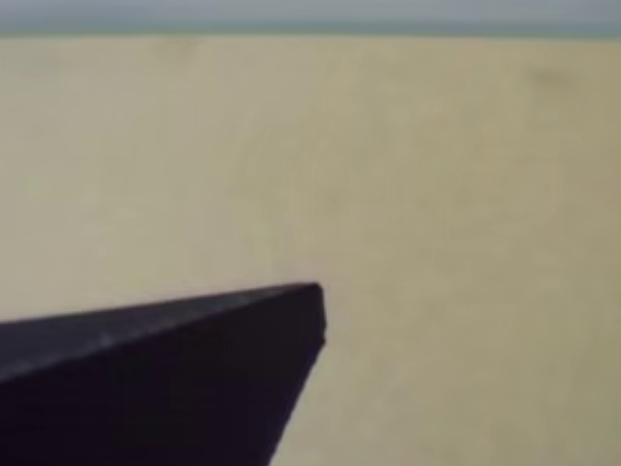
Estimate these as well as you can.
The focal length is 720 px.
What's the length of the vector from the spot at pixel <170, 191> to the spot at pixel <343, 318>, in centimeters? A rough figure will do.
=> 16 centimeters
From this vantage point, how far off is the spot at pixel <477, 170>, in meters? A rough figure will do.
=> 0.43 meters
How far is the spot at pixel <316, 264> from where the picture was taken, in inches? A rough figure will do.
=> 17 inches
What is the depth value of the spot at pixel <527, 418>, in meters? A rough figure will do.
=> 0.34 meters
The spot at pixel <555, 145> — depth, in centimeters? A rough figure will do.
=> 43 centimeters
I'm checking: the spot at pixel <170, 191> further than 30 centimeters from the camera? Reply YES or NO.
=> YES
